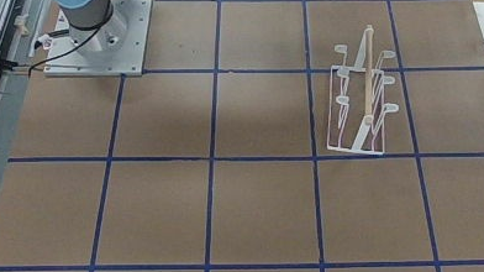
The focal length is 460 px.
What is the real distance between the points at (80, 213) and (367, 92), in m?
0.674
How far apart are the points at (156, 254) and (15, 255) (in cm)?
29.6
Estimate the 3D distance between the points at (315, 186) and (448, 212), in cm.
29.4
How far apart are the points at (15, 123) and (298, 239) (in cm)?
73.3
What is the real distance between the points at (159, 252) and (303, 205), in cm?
32.1
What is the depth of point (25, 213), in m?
1.001
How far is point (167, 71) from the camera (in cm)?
118.1
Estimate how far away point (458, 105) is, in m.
1.123
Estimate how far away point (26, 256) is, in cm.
95.6
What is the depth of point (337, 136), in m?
1.077
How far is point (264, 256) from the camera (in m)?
0.956
